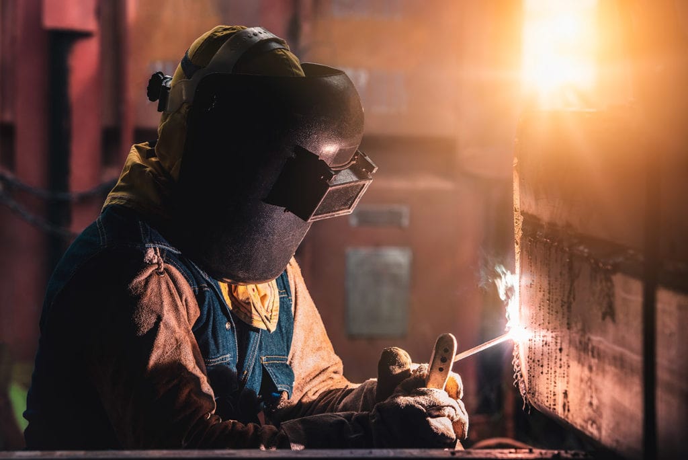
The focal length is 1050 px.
Relative to the camera, the welding glove located at [416, 406] sits at a depth of 4.7 ft.
From where the picture was taken, the welding rod is about 5.1 ft away.
Relative to the camera, the welder sits at a depth of 5.1 ft.
The camera sees the welding helmet at a depth of 4.9 ft.
The z-distance from the camera to pixel [277, 53] is 5.2 ft.
The camera sees pixel [221, 90] at a depth of 4.9 ft.
The segment joining the welder located at [224, 278] and the welding helmet located at [263, 160] has a length of 0.6 ft.
The vector from the welding glove located at [416, 406] to the welding rod located at [482, 347] has a length of 0.6 ft.
